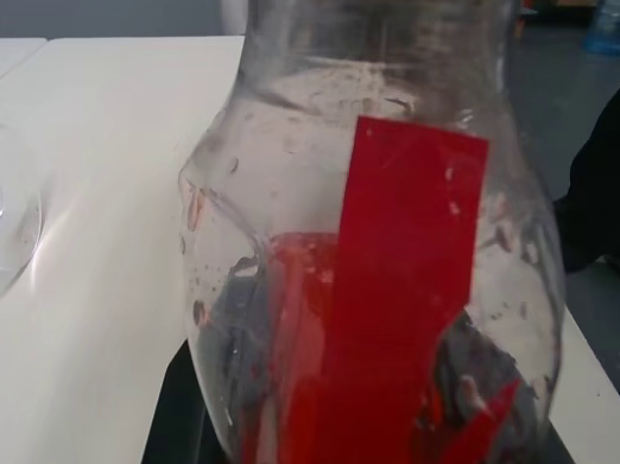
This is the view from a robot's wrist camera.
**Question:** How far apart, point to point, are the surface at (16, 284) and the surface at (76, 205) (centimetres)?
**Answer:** about 6.3cm

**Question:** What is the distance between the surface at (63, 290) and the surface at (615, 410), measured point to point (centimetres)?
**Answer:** about 22.9cm

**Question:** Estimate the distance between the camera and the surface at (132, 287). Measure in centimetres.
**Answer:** about 21.3cm

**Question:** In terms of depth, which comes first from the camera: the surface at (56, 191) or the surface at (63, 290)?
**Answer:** the surface at (63, 290)

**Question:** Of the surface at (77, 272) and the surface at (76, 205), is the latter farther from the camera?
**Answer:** yes

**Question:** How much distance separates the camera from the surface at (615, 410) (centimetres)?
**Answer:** about 17.0cm

